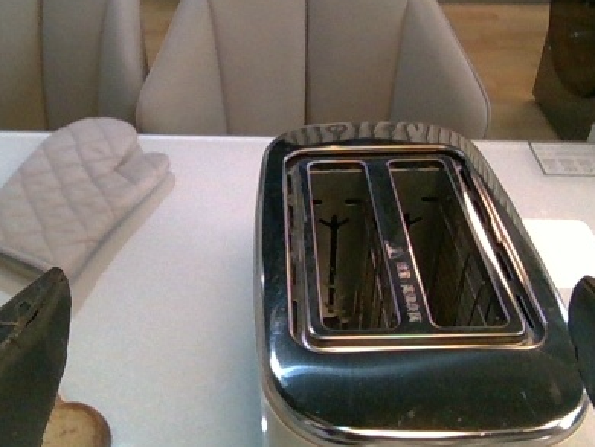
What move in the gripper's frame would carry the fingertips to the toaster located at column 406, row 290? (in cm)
Go 6.3 cm right, 14.7 cm down and 16.2 cm forward.
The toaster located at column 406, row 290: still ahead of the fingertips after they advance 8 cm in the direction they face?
Yep.
